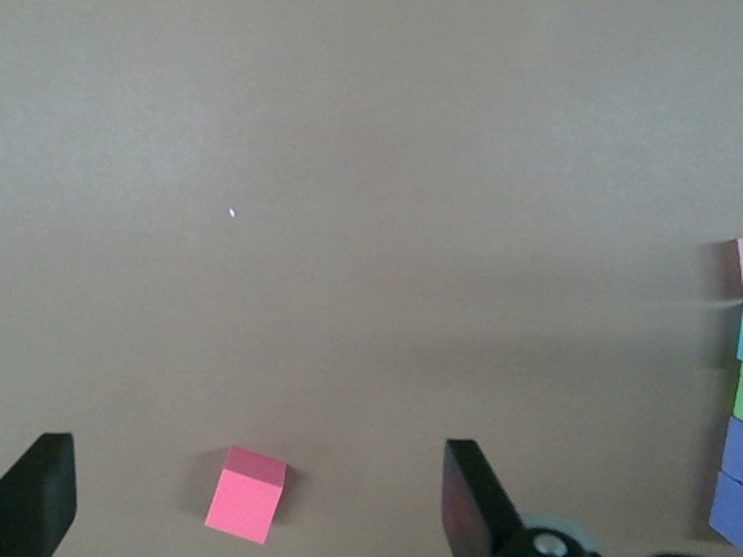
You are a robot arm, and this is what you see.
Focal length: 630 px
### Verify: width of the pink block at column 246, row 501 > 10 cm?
No.

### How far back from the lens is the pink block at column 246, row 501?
59.2 cm.

